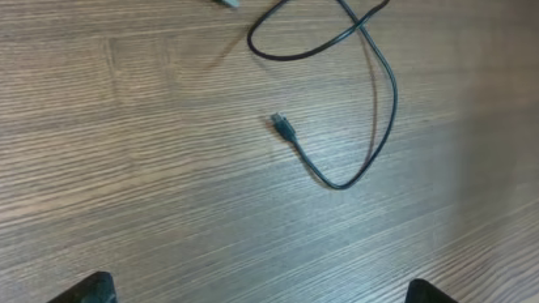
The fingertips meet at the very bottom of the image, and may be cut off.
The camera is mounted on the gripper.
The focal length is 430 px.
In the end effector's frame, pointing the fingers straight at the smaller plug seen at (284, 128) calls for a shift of 14 mm right and 56 mm down.
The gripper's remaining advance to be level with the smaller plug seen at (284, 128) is 224 mm.
